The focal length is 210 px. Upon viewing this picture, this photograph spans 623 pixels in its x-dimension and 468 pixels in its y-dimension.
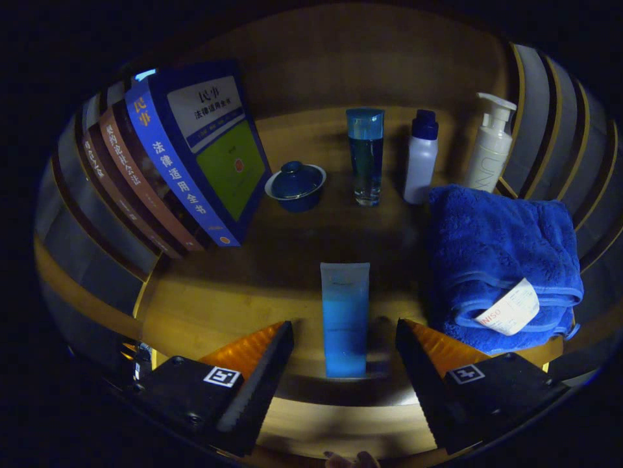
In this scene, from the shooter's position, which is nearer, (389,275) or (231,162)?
(389,275)

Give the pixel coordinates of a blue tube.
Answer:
[344,318]

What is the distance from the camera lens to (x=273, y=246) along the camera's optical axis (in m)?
0.241

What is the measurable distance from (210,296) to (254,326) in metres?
0.071

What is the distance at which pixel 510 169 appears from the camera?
0.199 meters

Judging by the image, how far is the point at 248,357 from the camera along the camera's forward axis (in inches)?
3.60

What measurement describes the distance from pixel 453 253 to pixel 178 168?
232 millimetres

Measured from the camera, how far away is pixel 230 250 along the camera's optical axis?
25.2 centimetres

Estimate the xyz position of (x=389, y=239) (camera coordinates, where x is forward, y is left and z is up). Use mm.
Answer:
(214, -81, -6)

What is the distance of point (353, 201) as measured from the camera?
265mm

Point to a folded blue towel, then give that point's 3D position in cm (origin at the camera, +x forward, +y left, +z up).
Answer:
(499, 253), at (9.9, -12.2, -1.4)

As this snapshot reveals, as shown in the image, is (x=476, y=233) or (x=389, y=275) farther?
(x=389, y=275)

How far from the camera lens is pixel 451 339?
8.6cm

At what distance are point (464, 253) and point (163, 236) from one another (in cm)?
31.2

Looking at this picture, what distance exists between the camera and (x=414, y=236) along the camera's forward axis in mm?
208

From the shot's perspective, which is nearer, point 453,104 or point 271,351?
point 271,351

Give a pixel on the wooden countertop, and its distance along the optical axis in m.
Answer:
(217,299), 0.207 m

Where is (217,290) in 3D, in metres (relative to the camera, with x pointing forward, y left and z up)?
(0.214, 0.107, -0.070)

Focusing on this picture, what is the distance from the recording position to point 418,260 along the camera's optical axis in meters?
0.188

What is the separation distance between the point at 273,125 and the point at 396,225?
23.1 centimetres
